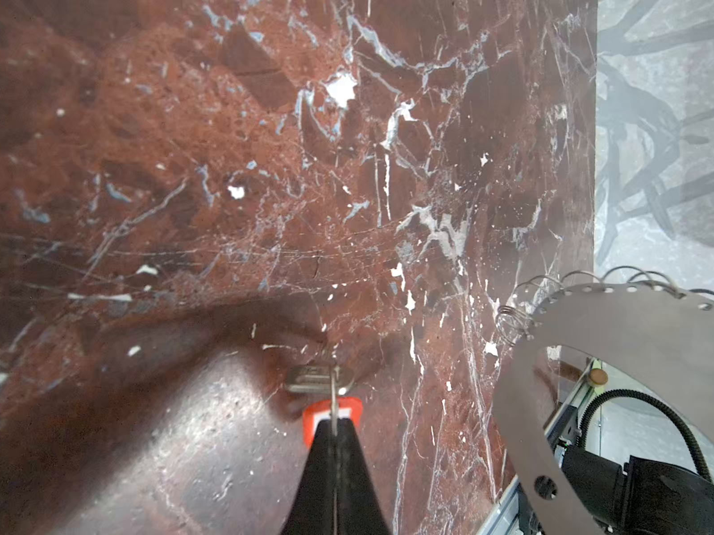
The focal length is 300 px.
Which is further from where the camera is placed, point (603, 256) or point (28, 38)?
point (603, 256)

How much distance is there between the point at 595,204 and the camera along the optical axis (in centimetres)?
54.5

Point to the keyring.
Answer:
[317,417]

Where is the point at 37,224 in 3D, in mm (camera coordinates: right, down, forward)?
(-91, -11, 79)

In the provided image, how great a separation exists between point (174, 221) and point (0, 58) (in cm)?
5.6

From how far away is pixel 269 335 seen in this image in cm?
13.1

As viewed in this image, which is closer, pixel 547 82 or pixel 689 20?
pixel 547 82

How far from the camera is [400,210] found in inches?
7.46

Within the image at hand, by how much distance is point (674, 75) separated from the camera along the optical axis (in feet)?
1.664

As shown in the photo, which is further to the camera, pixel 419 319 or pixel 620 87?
pixel 620 87

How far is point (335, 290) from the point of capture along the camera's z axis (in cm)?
15.6

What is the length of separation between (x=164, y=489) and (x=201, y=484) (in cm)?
1.3

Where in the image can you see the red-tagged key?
(316,377)

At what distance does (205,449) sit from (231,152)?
0.361 feet

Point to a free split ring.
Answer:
(511, 314)

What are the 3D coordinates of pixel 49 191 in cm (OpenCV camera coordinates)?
(-8.9, -2.1, 8.1)

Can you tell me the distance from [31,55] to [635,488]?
1.728ft

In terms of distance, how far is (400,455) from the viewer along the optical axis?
19.9 cm

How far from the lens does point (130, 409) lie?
0.096 metres

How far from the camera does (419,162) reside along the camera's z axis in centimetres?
20.1
